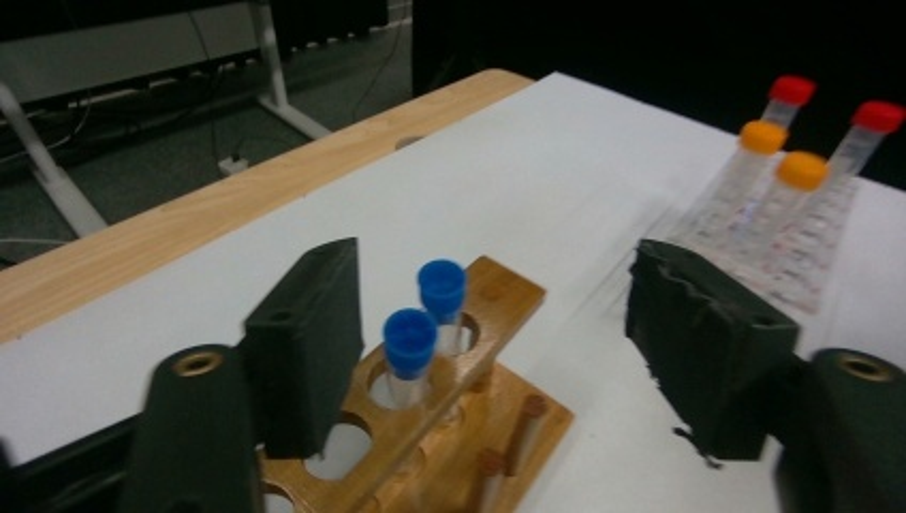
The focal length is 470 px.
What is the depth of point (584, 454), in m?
0.237
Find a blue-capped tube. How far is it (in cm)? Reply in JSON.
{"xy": [441, 274], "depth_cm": 15.5}
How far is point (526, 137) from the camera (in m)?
0.480
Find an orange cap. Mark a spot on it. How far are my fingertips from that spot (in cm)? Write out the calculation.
Where the fingertips would meet: pixel (492, 288), depth ≈ 11.4 cm
Orange cap: pixel (804, 165), depth ≈ 22.8 cm
Ahead = object depth - fingertip depth = 22.8 - 11.4 = 11.4 cm
Right of the fingertips ≈ 16.4 cm
Down from the fingertips ≈ -5.3 cm
Total distance = sqrt(ahead^2 + right^2 + down^2) = sqrt(11.4^2 + 16.4^2 + (-5.3)^2) = 20.7 cm
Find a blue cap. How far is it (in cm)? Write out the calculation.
Location: (411, 328)
Edge pixels: (410, 308), (410, 377)
Apparent span = 377 - 308 = 69 px
Actual span ≈ 2.0 cm
Depth = focal length * actual span / apparent span = 470 * 2.0 / 69 = 13.6 cm
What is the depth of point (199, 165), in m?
1.480
